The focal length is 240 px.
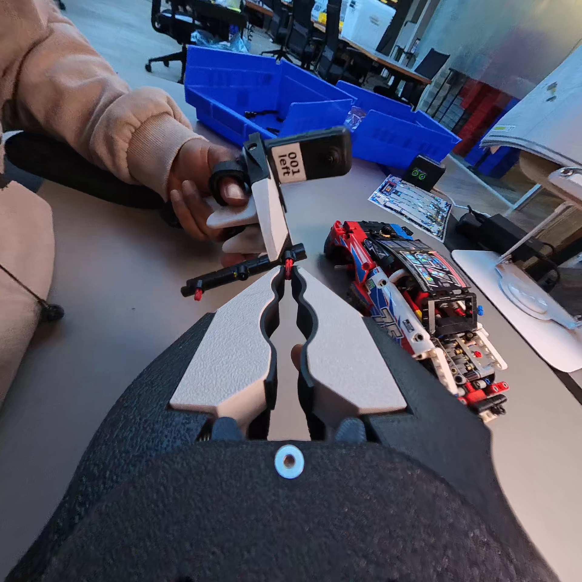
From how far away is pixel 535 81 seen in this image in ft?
10.701

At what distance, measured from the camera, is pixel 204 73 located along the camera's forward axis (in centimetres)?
43.7

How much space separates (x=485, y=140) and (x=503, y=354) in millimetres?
335

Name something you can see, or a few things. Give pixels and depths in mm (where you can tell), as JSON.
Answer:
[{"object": "long black beam", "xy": [226, 275], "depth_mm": 156}, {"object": "car", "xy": [409, 296]}, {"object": "worktop", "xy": [125, 315], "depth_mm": 200}, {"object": "red pin", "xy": [288, 268]}]

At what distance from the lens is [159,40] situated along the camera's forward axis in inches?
119.96

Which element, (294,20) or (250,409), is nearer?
(250,409)

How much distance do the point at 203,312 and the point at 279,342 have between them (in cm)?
7.5

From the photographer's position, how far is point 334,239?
0.305 m

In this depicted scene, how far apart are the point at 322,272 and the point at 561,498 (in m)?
0.295

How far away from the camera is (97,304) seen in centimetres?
20.0

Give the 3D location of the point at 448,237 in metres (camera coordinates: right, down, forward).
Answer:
(0.307, -0.105, 0.477)

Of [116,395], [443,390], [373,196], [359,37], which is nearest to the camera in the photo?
[443,390]

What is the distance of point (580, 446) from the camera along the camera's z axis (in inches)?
9.85

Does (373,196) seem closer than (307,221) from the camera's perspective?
No

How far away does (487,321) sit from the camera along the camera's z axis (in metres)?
0.340

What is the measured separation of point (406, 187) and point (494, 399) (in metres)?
0.492

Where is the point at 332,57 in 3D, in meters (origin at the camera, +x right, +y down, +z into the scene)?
(0.474, -2.641, 2.757)

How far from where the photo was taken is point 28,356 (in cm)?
16.4
